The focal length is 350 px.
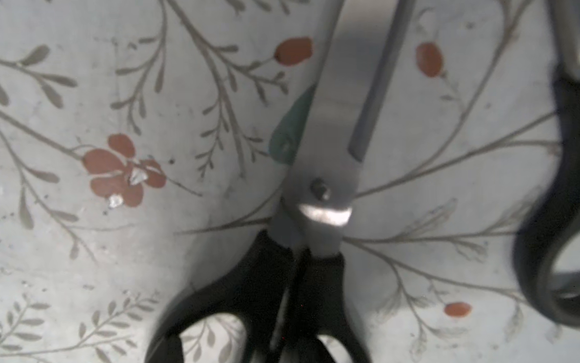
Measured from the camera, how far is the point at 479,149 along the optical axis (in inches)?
3.67

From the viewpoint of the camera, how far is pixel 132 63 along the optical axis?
7.2 centimetres

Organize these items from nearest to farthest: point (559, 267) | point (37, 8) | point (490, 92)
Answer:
point (37, 8)
point (490, 92)
point (559, 267)

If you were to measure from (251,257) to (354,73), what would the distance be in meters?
0.052

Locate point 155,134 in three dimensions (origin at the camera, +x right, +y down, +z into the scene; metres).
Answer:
(-0.033, -0.011, 0.079)

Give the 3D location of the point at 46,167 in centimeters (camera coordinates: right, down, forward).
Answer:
(-6.1, -0.3, 7.8)

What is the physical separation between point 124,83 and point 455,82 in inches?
3.01

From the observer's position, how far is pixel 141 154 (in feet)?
0.265

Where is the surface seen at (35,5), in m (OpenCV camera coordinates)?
(-0.054, -0.035, 0.064)

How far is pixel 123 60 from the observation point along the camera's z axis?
7.1 centimetres

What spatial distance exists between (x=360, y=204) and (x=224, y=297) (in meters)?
0.045

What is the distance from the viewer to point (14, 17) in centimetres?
6.4

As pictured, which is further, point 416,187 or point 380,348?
point 380,348

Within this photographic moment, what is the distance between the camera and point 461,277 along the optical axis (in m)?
0.110

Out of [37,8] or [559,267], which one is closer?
[37,8]

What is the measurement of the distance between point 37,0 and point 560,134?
0.411 ft

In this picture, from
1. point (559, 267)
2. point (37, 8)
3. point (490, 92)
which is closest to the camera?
point (37, 8)

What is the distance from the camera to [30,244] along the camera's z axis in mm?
86

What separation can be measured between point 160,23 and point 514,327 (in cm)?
13.2

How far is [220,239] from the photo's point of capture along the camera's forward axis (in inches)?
3.68

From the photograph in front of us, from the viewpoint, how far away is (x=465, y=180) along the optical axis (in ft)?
0.317

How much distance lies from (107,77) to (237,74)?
0.097ft

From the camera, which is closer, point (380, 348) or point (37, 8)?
point (37, 8)
